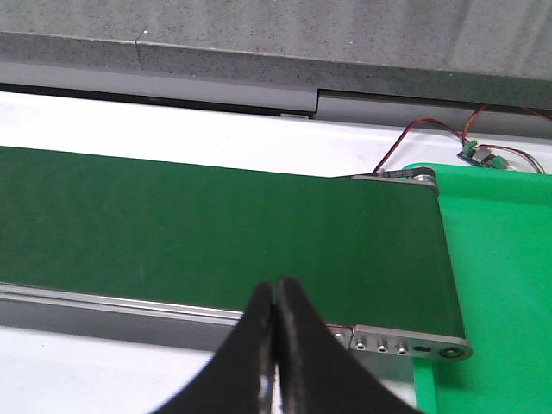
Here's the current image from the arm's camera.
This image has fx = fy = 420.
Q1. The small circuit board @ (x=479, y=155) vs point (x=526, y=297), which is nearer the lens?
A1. Point (x=526, y=297).

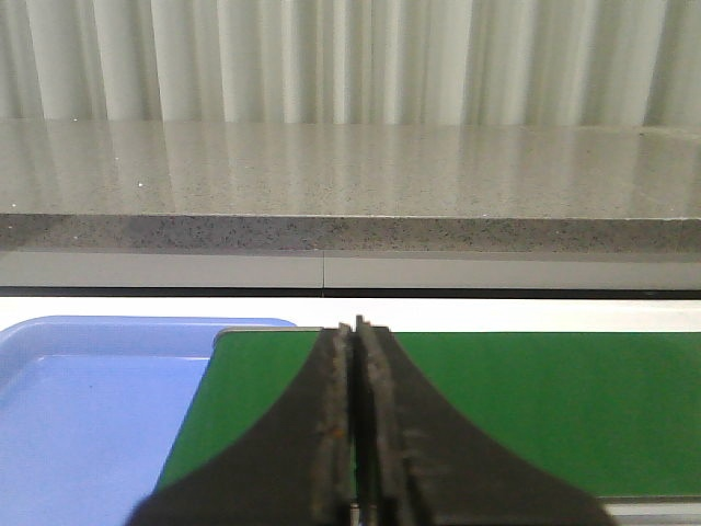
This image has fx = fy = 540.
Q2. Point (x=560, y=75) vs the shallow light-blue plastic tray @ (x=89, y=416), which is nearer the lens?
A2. The shallow light-blue plastic tray @ (x=89, y=416).

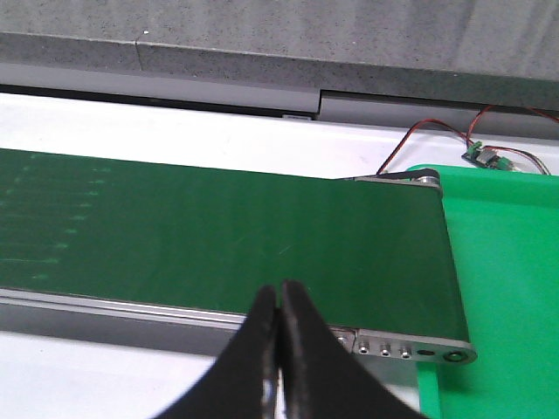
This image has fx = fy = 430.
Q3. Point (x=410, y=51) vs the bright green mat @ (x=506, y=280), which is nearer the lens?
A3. The bright green mat @ (x=506, y=280).

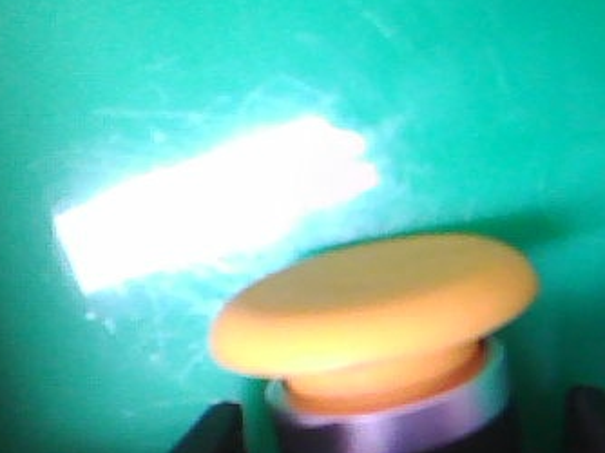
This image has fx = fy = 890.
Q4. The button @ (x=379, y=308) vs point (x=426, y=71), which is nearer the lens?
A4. The button @ (x=379, y=308).

